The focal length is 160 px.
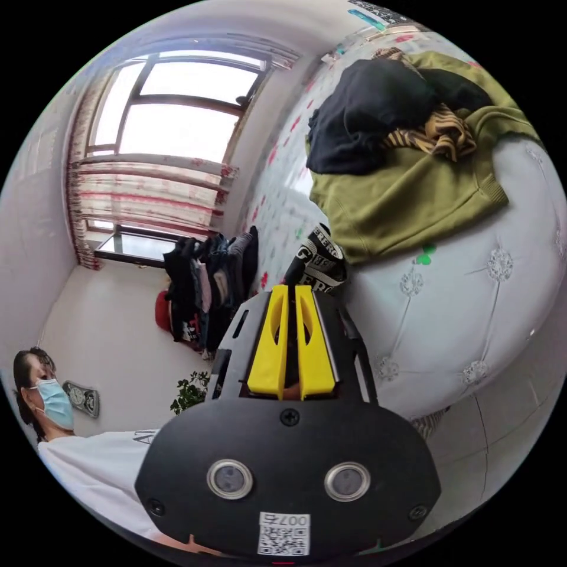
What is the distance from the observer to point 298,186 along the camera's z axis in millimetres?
519

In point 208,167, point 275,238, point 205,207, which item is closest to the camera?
point 275,238

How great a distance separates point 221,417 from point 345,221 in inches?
10.85

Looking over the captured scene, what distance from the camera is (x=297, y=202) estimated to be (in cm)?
50.3

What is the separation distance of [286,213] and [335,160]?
0.329m

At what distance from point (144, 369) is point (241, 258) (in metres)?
1.542

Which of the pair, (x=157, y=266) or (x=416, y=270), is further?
(x=157, y=266)

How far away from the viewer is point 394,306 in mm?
181

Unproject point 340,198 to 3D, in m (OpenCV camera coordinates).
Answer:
(0.103, -0.165, 0.268)

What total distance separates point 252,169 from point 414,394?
1.849 metres

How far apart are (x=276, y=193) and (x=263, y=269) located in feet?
1.301

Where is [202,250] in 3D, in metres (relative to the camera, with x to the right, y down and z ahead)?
(-0.408, -0.191, 0.752)

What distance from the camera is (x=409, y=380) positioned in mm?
139

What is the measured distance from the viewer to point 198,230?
63.27 inches

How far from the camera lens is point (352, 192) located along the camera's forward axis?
0.834 ft

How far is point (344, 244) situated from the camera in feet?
0.797

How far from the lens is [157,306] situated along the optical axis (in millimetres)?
1480

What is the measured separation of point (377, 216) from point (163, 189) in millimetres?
1948

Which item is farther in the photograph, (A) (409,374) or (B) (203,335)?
(B) (203,335)

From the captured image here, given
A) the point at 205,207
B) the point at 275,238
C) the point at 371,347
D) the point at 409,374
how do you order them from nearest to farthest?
1. the point at 409,374
2. the point at 371,347
3. the point at 275,238
4. the point at 205,207

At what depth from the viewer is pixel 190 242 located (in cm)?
72.7

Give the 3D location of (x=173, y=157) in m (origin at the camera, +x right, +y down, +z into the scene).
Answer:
(-1.038, -1.231, 1.045)

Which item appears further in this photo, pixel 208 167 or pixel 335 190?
pixel 208 167
